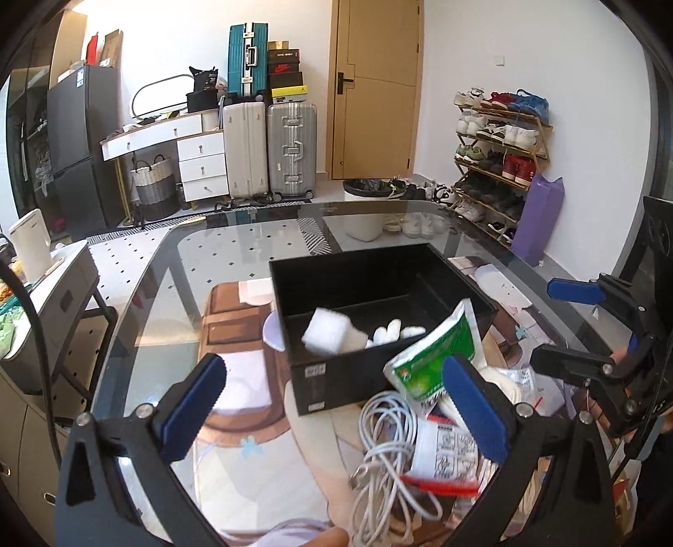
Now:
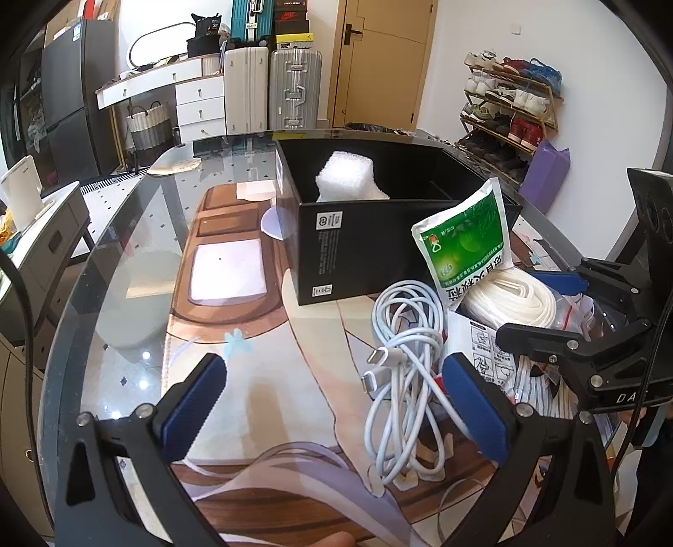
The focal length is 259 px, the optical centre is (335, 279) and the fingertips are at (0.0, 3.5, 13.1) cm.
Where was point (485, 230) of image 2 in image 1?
[454, 350]
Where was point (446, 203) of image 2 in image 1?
[417, 337]
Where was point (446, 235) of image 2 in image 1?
[416, 367]
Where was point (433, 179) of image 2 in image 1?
[419, 271]
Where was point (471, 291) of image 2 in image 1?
[443, 397]
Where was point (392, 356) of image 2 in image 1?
[371, 468]
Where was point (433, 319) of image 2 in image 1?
[407, 428]
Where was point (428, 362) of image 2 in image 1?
[399, 466]
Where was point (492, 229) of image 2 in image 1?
[462, 346]
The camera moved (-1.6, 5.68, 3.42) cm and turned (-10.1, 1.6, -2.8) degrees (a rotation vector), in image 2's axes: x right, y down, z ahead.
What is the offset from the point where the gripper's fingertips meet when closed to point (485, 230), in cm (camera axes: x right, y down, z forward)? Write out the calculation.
Same point in image 1: (454, 350)
Lens distortion: too large to triangulate
Depth by eye ≈ 14.5 cm
Right of the camera ≈ 9.7 cm
Down from the camera ≈ -3.2 cm
Offset = (right, down, depth) - fingertips = (9.7, -3.2, 14.5) - (0.0, 3.5, 13.1) = (9.7, -6.7, 1.4) cm
Between the fingers? no
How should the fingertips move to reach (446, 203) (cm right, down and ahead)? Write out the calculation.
Same point in image 1: (417, 337)
Lens distortion: too large to triangulate
Depth by eye ≈ 14.0 cm
Right of the camera ≈ 6.7 cm
Down from the camera ≈ -4.6 cm
Offset = (right, down, depth) - fingertips = (6.7, -4.6, 14.0) - (0.0, 3.5, 13.1) = (6.7, -8.1, 0.9) cm
Between the fingers? no
